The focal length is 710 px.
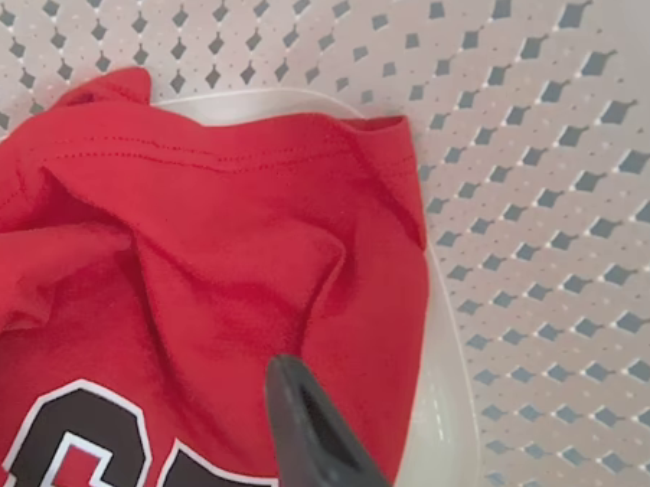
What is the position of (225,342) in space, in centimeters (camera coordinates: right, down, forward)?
(-3.2, 3.3, 23.6)

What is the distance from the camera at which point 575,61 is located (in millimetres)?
202

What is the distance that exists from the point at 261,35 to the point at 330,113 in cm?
4.6

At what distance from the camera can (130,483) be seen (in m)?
0.207

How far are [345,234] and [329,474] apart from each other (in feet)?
0.574

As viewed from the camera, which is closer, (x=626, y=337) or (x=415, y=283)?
(x=626, y=337)

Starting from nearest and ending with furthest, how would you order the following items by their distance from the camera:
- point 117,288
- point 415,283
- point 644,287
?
point 644,287 < point 117,288 < point 415,283

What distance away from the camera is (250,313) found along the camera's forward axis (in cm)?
24.3

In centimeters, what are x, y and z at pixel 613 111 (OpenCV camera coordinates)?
(6.7, -3.0, 19.7)

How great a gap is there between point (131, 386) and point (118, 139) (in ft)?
0.258

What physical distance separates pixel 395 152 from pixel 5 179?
13.1 cm

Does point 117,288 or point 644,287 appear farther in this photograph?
point 117,288

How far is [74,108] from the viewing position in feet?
0.671

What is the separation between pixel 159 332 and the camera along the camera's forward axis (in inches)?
8.78

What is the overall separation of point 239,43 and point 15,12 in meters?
0.075

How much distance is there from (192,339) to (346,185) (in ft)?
0.253

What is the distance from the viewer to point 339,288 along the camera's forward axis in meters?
0.254

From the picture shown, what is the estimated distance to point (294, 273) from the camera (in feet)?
0.816

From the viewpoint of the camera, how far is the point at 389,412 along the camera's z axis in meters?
0.249

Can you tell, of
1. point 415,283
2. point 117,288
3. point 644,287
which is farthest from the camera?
point 415,283

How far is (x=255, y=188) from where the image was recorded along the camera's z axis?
0.247 metres

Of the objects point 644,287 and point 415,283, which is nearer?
point 644,287

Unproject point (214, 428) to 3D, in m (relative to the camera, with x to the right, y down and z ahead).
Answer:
(-0.035, 0.062, 0.229)
